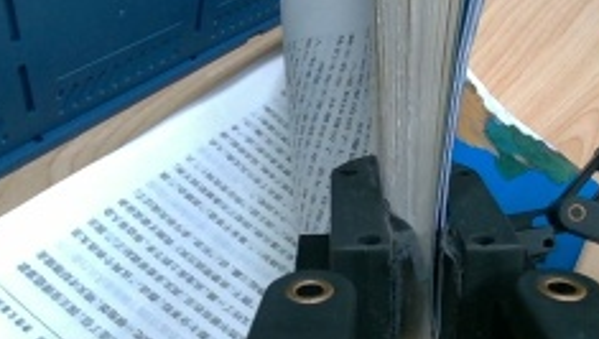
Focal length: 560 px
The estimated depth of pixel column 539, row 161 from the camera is 26.6 centimeters.
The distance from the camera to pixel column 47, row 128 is 23.4 centimeters.
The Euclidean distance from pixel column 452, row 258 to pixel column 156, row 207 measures 15.1 centimeters.
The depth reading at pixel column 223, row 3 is 26.9 centimeters.
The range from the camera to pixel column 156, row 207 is 21.5 centimeters.
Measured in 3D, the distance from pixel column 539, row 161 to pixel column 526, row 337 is 21.9 centimeters.
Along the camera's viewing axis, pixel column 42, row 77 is 21.4 centimeters out.
